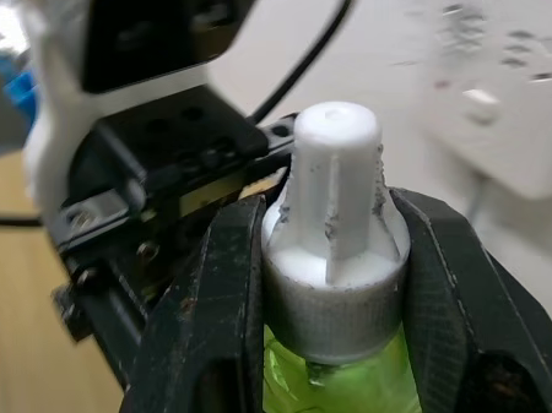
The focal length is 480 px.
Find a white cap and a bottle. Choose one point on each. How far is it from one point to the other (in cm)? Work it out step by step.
White cap: at (336, 232), depth ≈ 7.2 cm
Bottle: at (339, 379), depth ≈ 8.6 cm
Difference across the image ≈ 2.9 cm
Depth difference = 8.6 − 7.2 = 1.4 cm
Total distance = √(difference across the image² + depth difference²) = √(2.9² + 1.4²) = 3.2 cm
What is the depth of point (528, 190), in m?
0.211
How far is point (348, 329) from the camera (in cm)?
7.7
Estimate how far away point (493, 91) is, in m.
0.214
